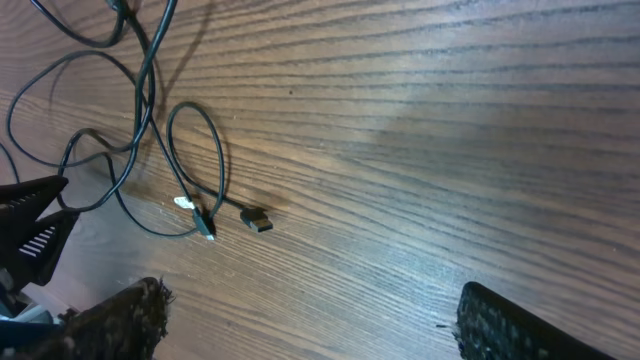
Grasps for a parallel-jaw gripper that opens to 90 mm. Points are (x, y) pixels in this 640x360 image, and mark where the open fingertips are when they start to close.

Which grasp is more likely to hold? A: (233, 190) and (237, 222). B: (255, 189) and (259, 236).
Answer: B

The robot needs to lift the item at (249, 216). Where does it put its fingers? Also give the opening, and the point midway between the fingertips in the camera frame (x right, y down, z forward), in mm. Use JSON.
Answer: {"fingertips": [[236, 209], [288, 219]], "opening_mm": 49, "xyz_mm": [-42, 27, 245]}

